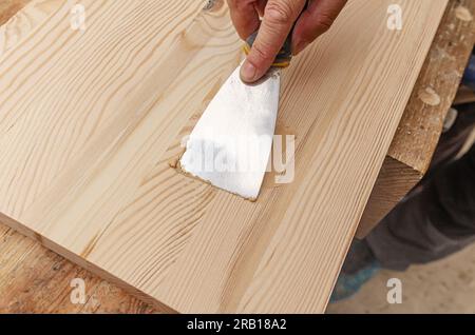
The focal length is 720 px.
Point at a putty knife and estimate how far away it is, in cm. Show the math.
Pixel: (236, 132)
Opposite edges: (213, 184), (289, 37)
Apparent span = √((289 − 213)² + (184 − 37)²) = 165 px
Physical span ≈ 11.6 cm
Distance = focal length × physical span / apparent span = 720 × 11.6 / 165 = 50.6 cm
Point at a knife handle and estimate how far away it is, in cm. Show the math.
Pixel: (282, 54)
Opposite edges: (246, 42), (291, 55)
Apparent span = √((291 − 246)² + (55 − 42)²) = 47 px
Physical span ≈ 3.4 cm
Distance = focal length × physical span / apparent span = 720 × 3.4 / 47 = 52.1 cm
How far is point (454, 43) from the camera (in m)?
0.620
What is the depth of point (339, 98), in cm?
53.2
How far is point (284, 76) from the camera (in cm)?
54.2
